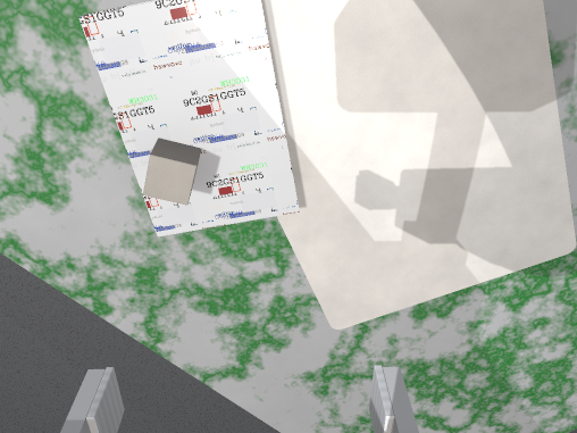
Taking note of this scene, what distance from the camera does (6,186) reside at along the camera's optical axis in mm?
364

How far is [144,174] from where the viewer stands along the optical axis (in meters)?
0.35

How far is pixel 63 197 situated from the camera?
0.37m

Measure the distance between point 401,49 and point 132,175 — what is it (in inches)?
8.77

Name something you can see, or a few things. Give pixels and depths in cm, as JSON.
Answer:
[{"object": "book", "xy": [199, 100], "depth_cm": 32.4}, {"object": "block", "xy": [172, 171], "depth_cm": 31.5}]

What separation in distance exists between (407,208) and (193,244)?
0.600ft

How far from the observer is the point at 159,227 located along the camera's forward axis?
0.37 m

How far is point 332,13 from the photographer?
314 millimetres

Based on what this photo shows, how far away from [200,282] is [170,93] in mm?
177

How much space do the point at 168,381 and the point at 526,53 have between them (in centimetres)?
172.1

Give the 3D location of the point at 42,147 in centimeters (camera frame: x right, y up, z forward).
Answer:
(-18.7, 5.3, 35.0)

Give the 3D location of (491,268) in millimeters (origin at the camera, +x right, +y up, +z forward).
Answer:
(182, -47, 434)

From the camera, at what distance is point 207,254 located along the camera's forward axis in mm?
408

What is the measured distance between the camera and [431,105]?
35.2 centimetres

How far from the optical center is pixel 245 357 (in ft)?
1.55
